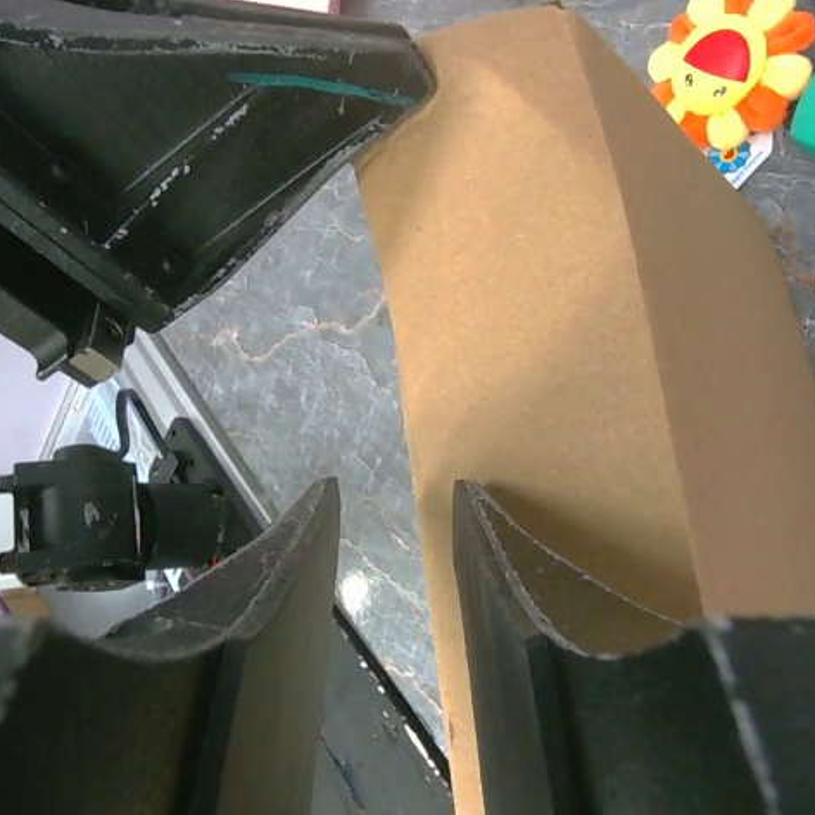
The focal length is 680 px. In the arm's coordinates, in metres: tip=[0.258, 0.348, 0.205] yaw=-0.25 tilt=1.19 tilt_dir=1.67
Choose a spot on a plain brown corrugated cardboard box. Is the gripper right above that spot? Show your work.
Plain brown corrugated cardboard box: at (603, 365)
Going straight down, the gripper lands at: (407, 496)
Error right in the image ≈ 0.045 m
Error up in the image ≈ 0.024 m
Image right, in the arm's axes = (cos(yaw), sin(yaw)) = (cos(-0.25), sin(-0.25)) = (0.969, -0.247)
Image up, in the arm's axes = (-sin(yaw), cos(yaw)) = (0.247, 0.969)
Move = error right * image right + error up * image up = 0.045 * (0.969, -0.247) + 0.024 * (0.247, 0.969) = (0.050, 0.012) m
New position = tip + move = (0.258, 0.348) + (0.050, 0.012) = (0.308, 0.360) m
Length of the move = sqrt(0.050^2 + 0.012^2) = 0.051 m
Lined up (within 0.02 m)? 0.051 >= 0.02, so no
